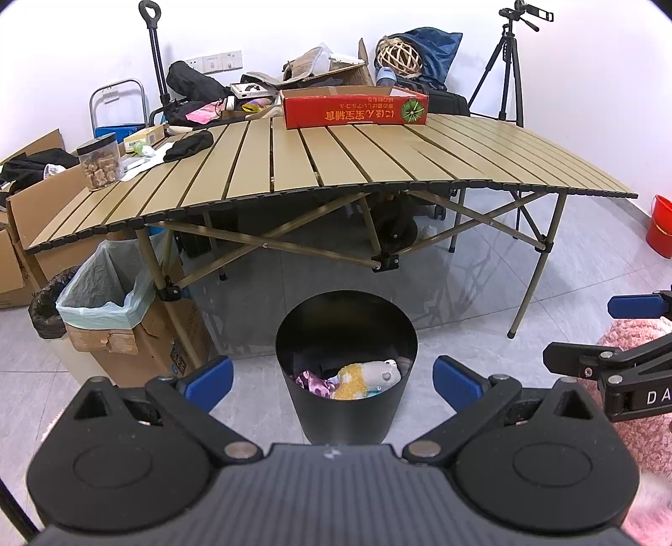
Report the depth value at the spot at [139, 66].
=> 94.0 centimeters
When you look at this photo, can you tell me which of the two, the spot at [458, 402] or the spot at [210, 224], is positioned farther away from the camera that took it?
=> the spot at [210, 224]
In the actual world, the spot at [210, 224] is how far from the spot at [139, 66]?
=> 92.3 centimeters
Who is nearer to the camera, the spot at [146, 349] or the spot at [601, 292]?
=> the spot at [146, 349]
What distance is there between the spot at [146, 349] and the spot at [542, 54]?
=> 326.8 centimeters
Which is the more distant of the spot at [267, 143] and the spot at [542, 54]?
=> the spot at [542, 54]
